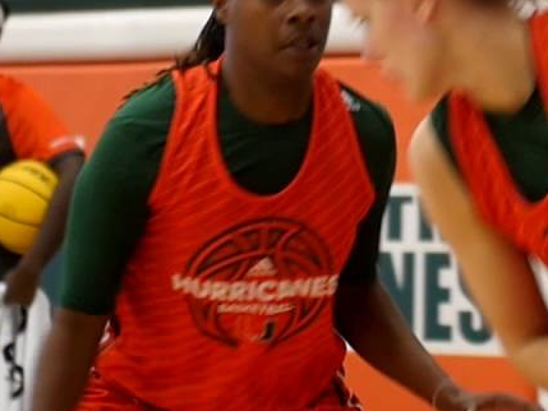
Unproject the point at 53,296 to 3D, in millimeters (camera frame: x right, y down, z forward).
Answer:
(-724, 299, 13981)

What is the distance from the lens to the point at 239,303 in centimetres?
739

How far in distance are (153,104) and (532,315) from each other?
1.23 metres

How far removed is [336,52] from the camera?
12920 mm

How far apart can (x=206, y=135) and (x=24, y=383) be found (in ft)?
15.1

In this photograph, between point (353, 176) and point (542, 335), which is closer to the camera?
point (542, 335)

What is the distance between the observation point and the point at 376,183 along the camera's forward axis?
7721 millimetres

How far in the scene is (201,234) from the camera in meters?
7.30

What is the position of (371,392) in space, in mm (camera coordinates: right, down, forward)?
(293, 565, 12849)

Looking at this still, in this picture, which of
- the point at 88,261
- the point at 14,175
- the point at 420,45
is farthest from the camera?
the point at 14,175

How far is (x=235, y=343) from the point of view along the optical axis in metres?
7.42

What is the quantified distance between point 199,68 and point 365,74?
508cm

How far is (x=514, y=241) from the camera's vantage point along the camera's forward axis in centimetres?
629

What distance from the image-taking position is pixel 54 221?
1155 cm

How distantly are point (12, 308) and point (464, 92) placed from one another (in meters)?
5.80

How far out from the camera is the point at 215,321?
7403 mm

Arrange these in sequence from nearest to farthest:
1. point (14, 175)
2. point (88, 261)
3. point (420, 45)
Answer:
1. point (420, 45)
2. point (88, 261)
3. point (14, 175)

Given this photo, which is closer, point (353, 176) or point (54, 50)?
point (353, 176)

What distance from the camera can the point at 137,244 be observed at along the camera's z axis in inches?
288

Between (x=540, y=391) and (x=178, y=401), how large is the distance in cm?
481

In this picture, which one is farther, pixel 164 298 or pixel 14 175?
pixel 14 175

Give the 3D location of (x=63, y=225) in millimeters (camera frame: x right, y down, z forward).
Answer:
(-571, 54, 11564)

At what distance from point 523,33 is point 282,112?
1.52 metres
